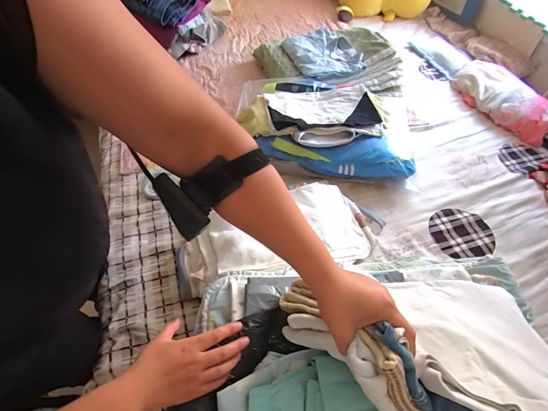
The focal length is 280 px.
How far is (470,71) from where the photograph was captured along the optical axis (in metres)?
1.18

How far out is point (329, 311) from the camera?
0.30 m

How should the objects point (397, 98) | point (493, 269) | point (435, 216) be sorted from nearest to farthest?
point (493, 269) → point (435, 216) → point (397, 98)

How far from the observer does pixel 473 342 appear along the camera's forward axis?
35.1cm

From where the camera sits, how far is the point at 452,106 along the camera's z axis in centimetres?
116.6

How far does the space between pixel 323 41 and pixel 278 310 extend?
1052mm

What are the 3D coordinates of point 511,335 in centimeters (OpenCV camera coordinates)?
(33.9, 18.6, 38.3)

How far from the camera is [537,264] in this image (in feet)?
2.49

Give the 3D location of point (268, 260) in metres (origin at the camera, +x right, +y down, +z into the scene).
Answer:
(-0.012, 0.123, 0.621)

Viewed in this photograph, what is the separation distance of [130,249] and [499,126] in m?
1.37

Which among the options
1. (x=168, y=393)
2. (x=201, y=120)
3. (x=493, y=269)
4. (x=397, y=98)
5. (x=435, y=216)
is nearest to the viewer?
(x=201, y=120)

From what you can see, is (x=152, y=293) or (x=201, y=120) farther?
(x=152, y=293)

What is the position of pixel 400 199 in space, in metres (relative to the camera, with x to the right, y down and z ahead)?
(0.400, -0.020, 0.868)

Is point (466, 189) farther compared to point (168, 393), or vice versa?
point (466, 189)

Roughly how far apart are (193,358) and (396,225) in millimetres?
658

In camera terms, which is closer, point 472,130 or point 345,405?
point 345,405

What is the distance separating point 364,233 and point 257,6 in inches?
54.71

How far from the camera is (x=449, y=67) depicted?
1.26 metres

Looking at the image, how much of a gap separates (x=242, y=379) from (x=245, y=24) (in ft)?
4.78

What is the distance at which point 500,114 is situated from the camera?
3.422ft

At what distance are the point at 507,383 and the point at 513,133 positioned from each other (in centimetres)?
110.3

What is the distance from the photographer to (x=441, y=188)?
90.4 centimetres

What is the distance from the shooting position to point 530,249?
782mm
